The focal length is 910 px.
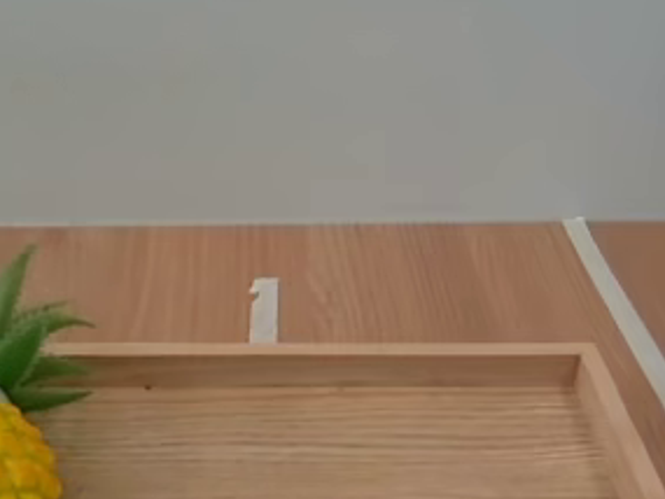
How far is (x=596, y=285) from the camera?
440 mm

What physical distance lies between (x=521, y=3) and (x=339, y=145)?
10.9cm

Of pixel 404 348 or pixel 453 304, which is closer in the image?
pixel 404 348

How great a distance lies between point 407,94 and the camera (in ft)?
1.516

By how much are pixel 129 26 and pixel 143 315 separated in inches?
5.42

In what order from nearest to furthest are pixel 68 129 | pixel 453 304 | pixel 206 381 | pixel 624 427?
1. pixel 624 427
2. pixel 206 381
3. pixel 453 304
4. pixel 68 129

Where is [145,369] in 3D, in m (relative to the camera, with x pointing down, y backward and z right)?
(0.046, -0.343, -0.071)

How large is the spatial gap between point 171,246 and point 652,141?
25.3cm

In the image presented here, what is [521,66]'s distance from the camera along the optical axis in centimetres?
45.7

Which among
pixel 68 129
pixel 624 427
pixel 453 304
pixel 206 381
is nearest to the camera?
pixel 624 427

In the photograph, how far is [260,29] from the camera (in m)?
0.443

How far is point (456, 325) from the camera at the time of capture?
0.407 m

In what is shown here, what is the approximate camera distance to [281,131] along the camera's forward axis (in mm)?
469

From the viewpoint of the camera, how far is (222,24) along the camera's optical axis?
44.1cm

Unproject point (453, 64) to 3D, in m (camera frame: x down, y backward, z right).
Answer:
(-0.088, -0.455, 0.059)

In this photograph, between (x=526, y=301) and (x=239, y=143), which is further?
(x=239, y=143)

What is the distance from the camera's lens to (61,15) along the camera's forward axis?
0.436 meters

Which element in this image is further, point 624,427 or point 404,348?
point 404,348

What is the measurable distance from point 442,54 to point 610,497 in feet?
0.784

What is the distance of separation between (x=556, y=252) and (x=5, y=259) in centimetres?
27.9

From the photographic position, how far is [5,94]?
453 millimetres

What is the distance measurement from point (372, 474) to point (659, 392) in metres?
0.133

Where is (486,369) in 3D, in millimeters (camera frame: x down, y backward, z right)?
(46, -346, 59)
